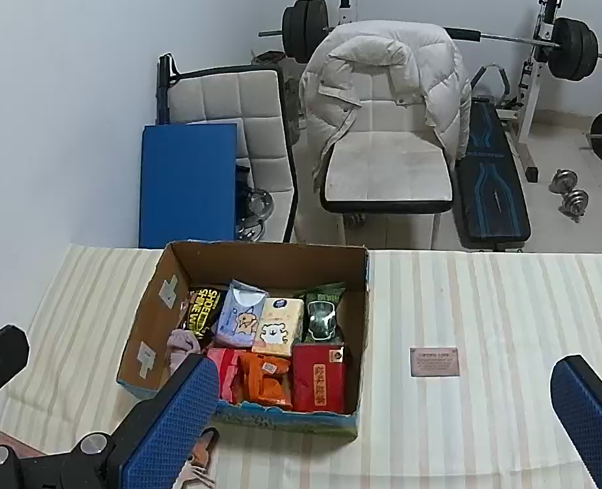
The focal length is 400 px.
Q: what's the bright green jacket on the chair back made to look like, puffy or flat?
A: The jacket on the chair is white or cream rather than bright green, and it looks puffy.
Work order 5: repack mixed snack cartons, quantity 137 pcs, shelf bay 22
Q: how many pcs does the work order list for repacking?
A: The work order lists 137 pcs.
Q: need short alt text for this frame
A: An open box of colorful packaged items sits on a striped tablecloth, with chairs and gym gear behind it.
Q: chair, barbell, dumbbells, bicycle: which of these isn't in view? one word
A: Bicycle
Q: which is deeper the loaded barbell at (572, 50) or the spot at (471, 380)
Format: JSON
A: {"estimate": "loaded barbell at (572, 50)"}
